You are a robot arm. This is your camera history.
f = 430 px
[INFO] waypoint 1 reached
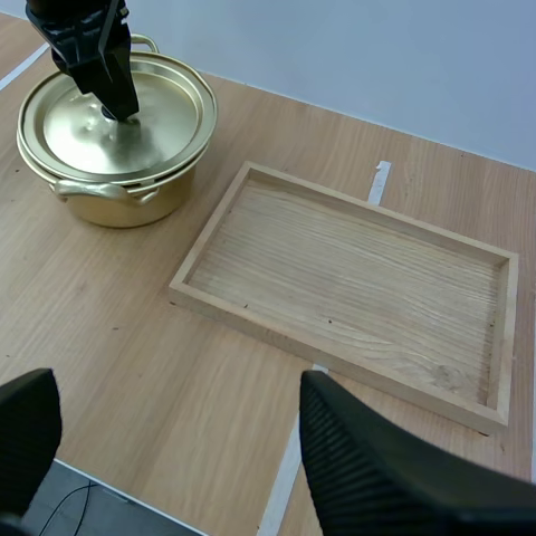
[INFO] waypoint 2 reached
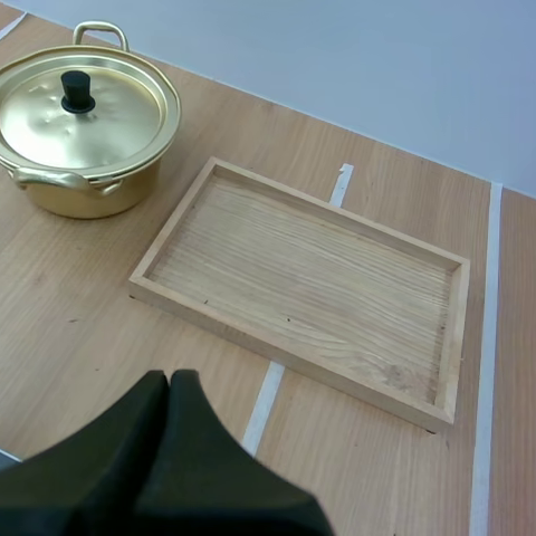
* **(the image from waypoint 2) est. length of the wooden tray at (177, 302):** 260 millimeters.
